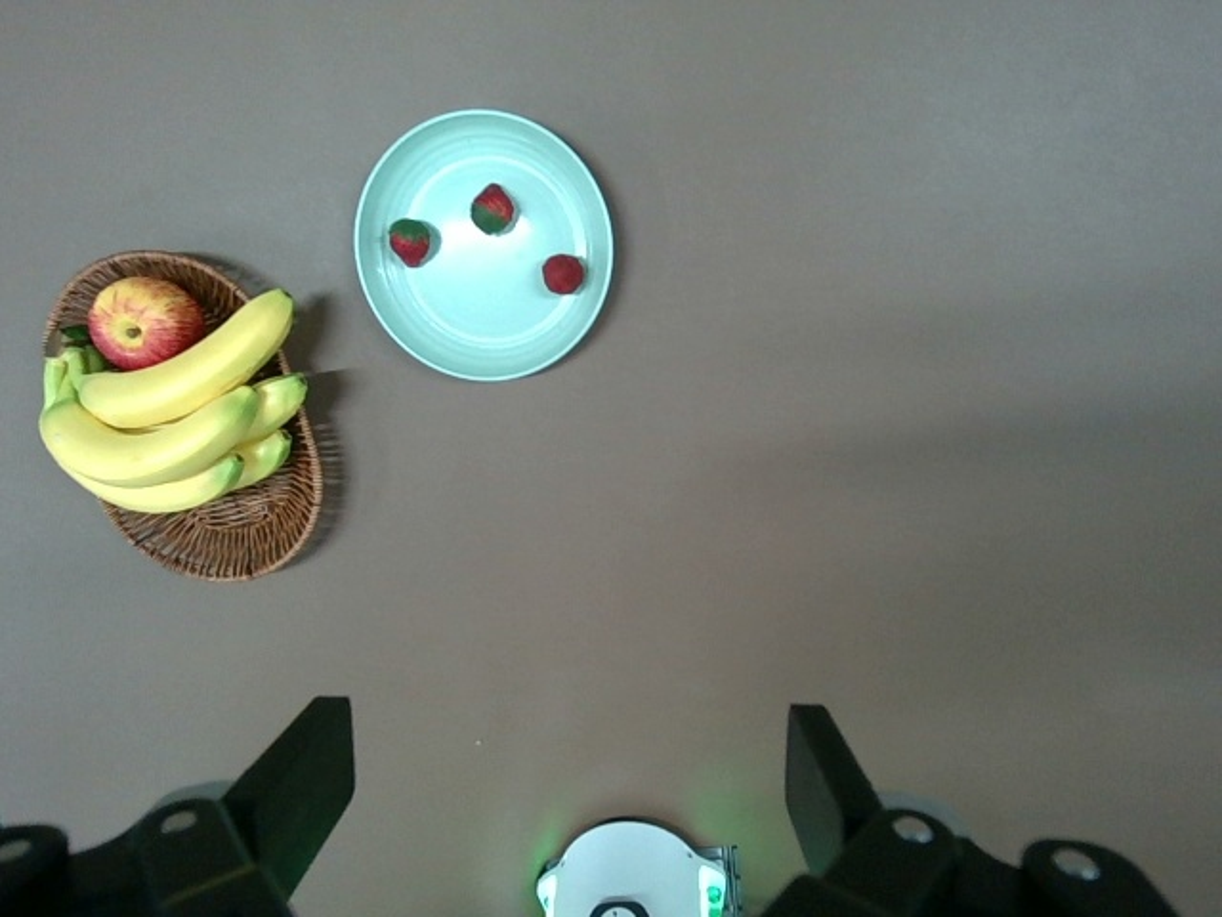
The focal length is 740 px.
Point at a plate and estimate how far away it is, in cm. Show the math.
Location: (472, 314)
Endpoints: (483, 109), (483, 379)
Apparent size = 379 - 109 = 270 px
Physical size ≈ 19.7 cm
Distance from the camera = focal length * physical size / apparent size = 740 * 19.7 / 270 = 54.0 cm
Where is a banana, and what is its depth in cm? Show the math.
Location: (163, 392)
Endpoints: (94, 414), (292, 323)
Apparent size = sqrt((292 - 94)^2 + (414 - 323)^2) = 218 px
Physical size ≈ 16.0 cm
Distance from the camera = focal length * physical size / apparent size = 740 * 16.0 / 218 = 54.3 cm
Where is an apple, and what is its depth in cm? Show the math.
Location: (146, 319)
Endpoints: (94, 344), (189, 296)
Apparent size = sqrt((189 - 94)^2 + (344 - 296)^2) = 106 px
Physical size ≈ 7.5 cm
Distance from the camera = focal length * physical size / apparent size = 740 * 7.5 / 106 = 52.4 cm
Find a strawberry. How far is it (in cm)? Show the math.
Location: (409, 234)
Endpoints: (410, 218), (410, 266)
Apparent size = 266 - 218 = 48 px
Physical size ≈ 3.5 cm
Distance from the camera = focal length * physical size / apparent size = 740 * 3.5 / 48 = 54.0 cm
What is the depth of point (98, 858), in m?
0.10
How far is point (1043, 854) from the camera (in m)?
0.10
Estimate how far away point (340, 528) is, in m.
0.65
